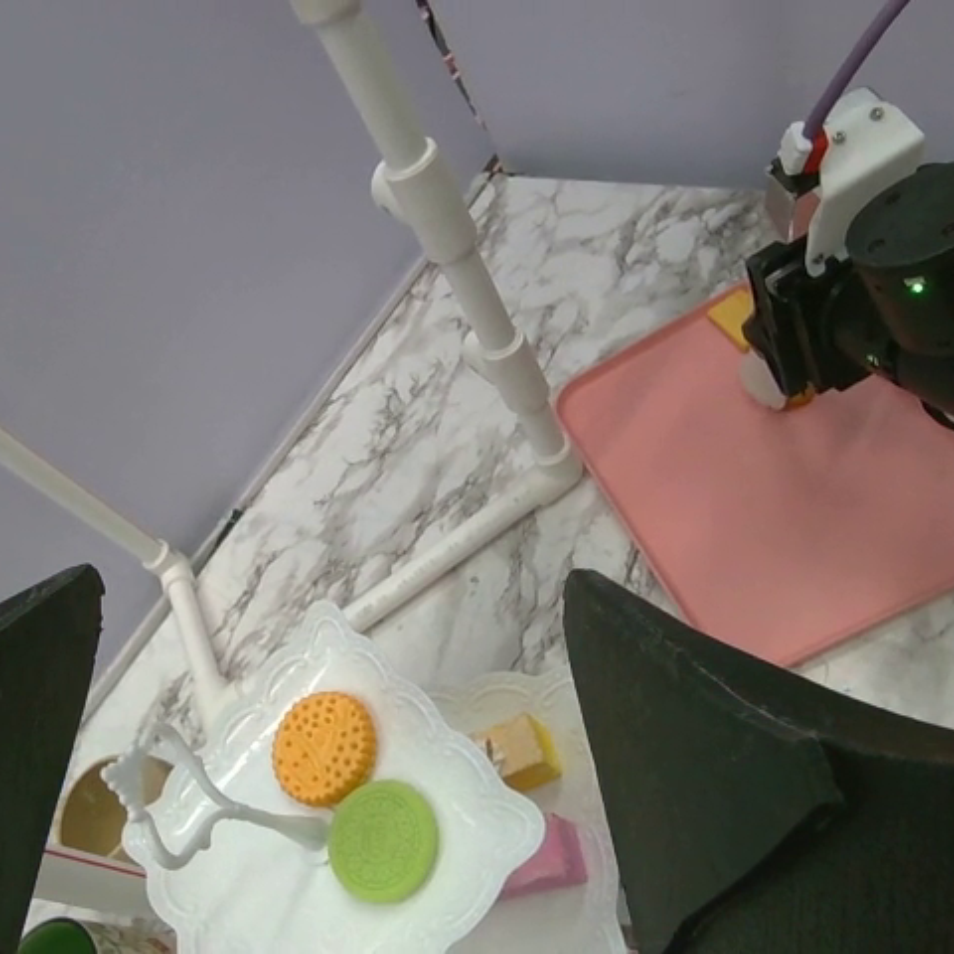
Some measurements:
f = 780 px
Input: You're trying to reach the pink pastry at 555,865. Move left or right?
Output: right
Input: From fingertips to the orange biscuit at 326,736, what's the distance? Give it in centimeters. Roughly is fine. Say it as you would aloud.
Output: twenty centimetres
